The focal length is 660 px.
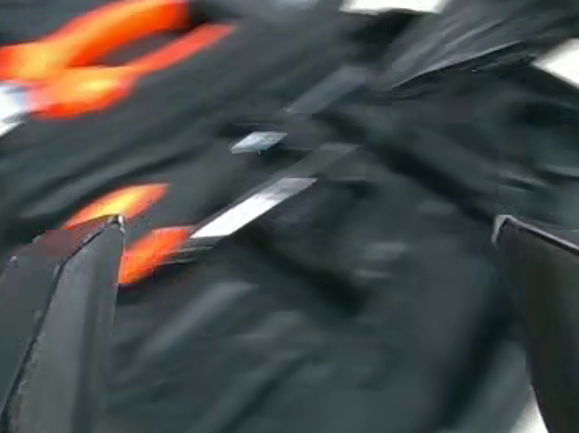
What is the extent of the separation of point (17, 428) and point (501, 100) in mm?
249

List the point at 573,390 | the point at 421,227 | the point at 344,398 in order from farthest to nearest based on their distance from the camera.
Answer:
the point at 421,227 > the point at 344,398 > the point at 573,390

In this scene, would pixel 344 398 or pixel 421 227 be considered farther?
pixel 421 227

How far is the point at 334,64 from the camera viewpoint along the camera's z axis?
0.905 ft

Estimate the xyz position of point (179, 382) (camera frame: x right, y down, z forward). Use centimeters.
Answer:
(-2.8, 4.2, 16.6)

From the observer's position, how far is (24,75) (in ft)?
0.741

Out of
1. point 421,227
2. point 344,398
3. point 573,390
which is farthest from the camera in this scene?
point 421,227

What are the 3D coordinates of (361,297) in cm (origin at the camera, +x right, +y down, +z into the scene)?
(2.1, 2.4, 19.6)

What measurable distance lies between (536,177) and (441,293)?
0.251 feet

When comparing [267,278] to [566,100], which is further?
[566,100]

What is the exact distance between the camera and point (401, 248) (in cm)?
21.3

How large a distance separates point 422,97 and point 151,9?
0.119 m

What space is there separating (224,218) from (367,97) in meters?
0.090

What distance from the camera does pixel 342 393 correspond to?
0.565 feet

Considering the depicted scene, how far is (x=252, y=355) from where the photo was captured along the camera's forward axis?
0.576 ft

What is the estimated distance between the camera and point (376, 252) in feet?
0.689

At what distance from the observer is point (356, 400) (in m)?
0.171

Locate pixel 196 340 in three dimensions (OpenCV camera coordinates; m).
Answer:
(-0.025, 0.033, 0.176)

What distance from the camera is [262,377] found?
0.171m

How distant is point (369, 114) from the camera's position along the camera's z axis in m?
0.256

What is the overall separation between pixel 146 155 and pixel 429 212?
9.7 centimetres

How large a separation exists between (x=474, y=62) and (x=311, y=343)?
5.70 inches

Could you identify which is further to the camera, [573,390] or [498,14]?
[498,14]
